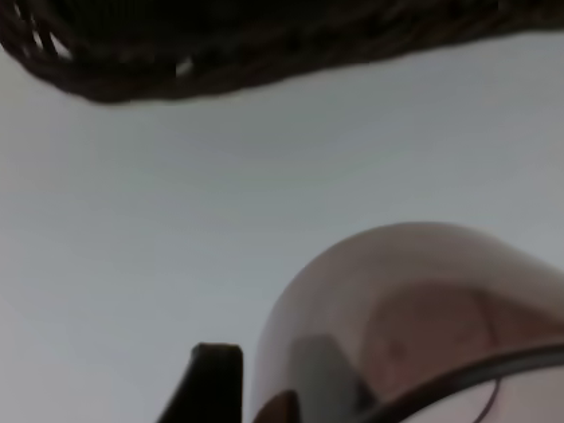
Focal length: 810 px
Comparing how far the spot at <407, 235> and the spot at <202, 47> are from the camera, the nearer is the spot at <202, 47>.
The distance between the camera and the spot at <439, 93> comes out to 303 mm.
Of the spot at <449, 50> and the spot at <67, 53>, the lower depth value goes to the spot at <67, 53>.
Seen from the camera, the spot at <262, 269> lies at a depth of 315 mm.
